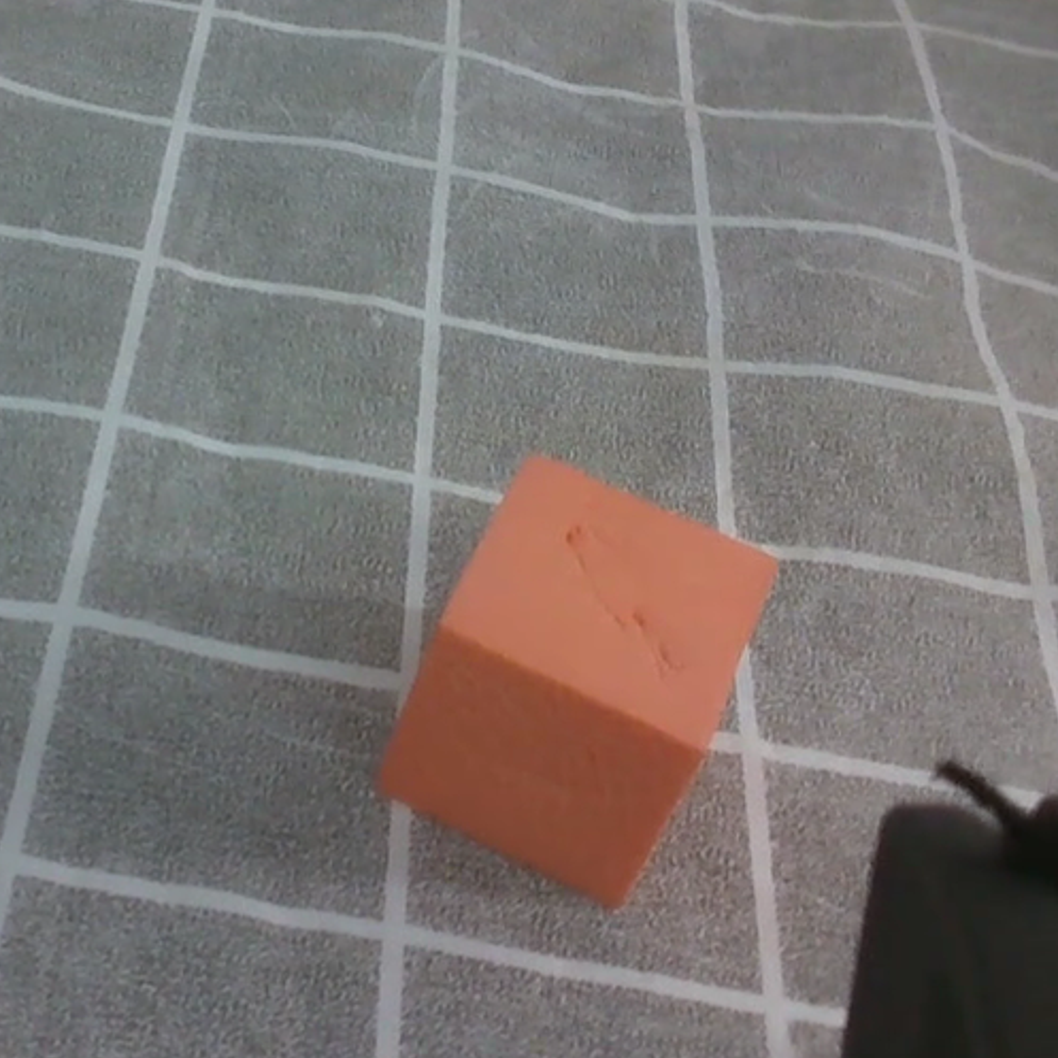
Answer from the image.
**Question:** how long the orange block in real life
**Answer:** Approximately 4.6 centimetres.

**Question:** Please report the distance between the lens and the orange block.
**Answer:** It's roughly 21.6 centimetres from the lens.

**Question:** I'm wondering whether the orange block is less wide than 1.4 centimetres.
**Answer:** no

